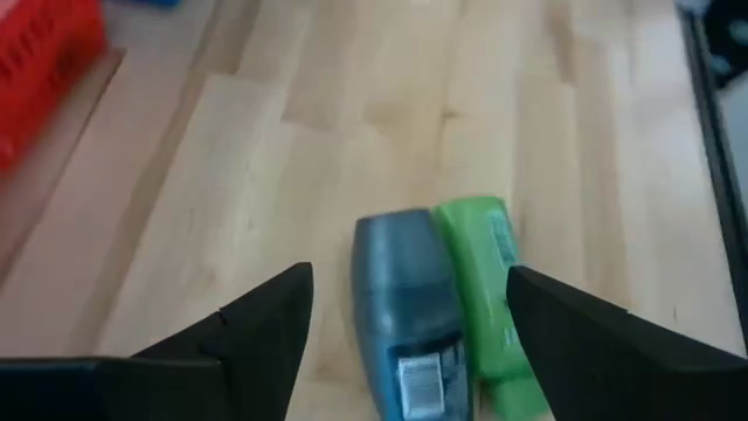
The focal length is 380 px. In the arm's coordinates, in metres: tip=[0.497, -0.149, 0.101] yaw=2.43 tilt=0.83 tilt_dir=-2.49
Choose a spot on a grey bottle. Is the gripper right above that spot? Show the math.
Grey bottle: pixel (403, 310)
Spot straight below the gripper: (354, 333)
Offset right in the picture ≈ 0.012 m
Offset up in the picture ≈ 0.003 m
Picture right, in the arm's axes = (cos(yaw), sin(yaw)) = (cos(2.43), sin(2.43)) = (-0.757, 0.653)
Picture up, in the arm's axes = (-sin(yaw), cos(yaw)) = (-0.653, -0.757)
Move = offset right · picture right + offset up · picture up = 0.012 · (-0.757, 0.653) + 0.003 · (-0.653, -0.757) = (-0.011, 0.006) m
New position = tip + move = (0.497, -0.149) + (-0.011, 0.006) = (0.486, -0.143) m
Distance to move = √((-0.011)² + 0.006²) = 0.013 m
Lined up (within 0.02 m)? 0.013 < 0.02, so yes
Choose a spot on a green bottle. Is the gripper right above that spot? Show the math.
Green bottle: pixel (485, 298)
Spot straight below the gripper: (354, 333)
Offset right in the picture ≈ 0.055 m
Offset up in the picture ≈ 0.012 m
Picture right, in the arm's axes = (cos(yaw), sin(yaw)) = (cos(2.43), sin(2.43)) = (-0.757, 0.653)
Picture up, in the arm's axes = (-sin(yaw), cos(yaw)) = (-0.653, -0.757)
Move = offset right · picture right + offset up · picture up = 0.055 · (-0.757, 0.653) + 0.012 · (-0.653, -0.757) = (-0.049, 0.027) m
New position = tip + move = (0.497, -0.149) + (-0.049, 0.027) = (0.448, -0.122) m
Distance to move = √((-0.049)² + 0.027²) = 0.056 m
Lined up (within 0.02 m)? 0.056 ≥ 0.02, so no
